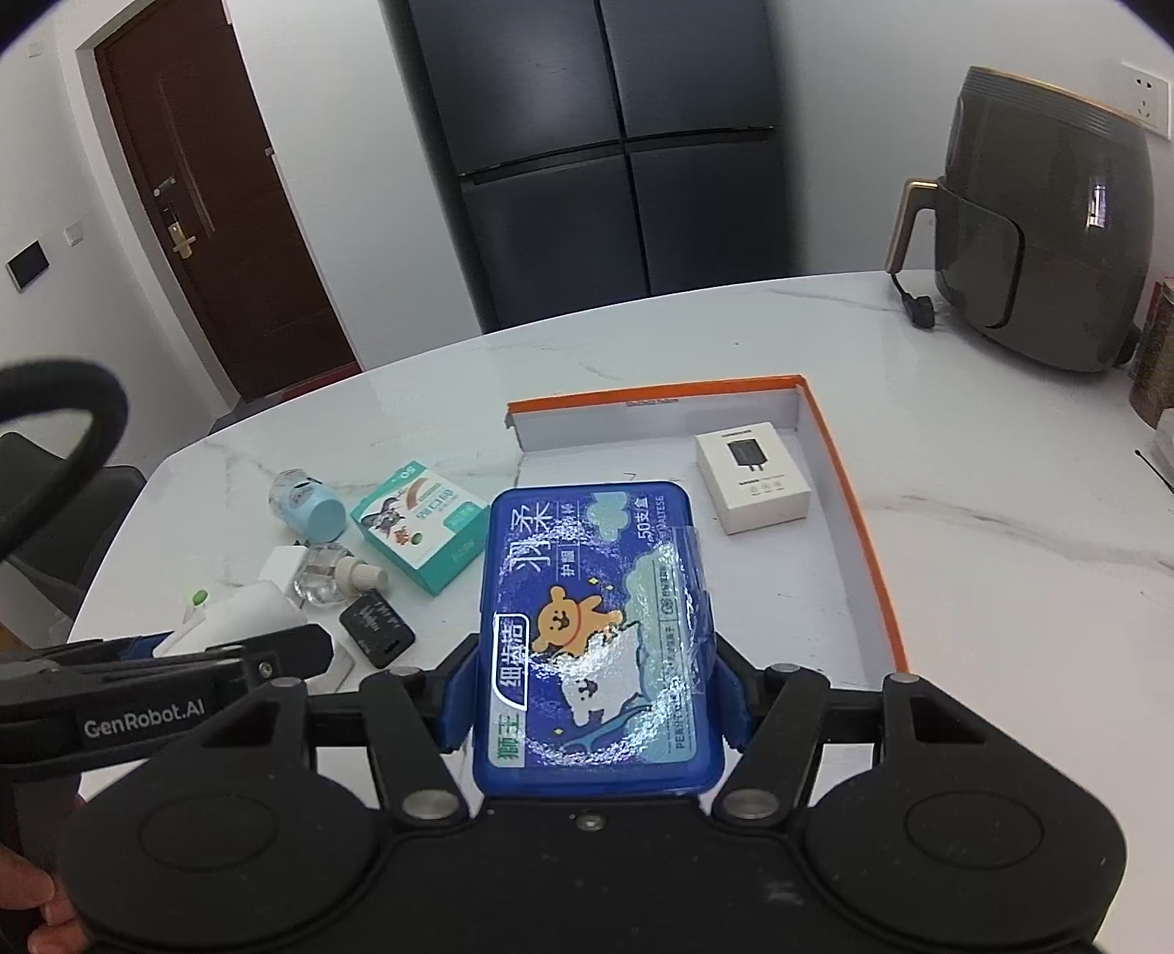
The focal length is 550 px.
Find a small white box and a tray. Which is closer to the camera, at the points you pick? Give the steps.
Small white box: at (753, 478), depth ≈ 34.2 cm
Tray: at (866, 551), depth ≈ 26.8 cm
Compare the depths: 26.8 < 34.2
Answer: tray
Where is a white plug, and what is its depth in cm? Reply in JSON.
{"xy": [243, 610], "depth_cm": 15.9}
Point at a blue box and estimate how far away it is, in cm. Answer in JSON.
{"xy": [595, 624], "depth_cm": 12.1}
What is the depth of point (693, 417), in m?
0.408
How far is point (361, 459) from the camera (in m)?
0.492
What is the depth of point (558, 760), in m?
0.103
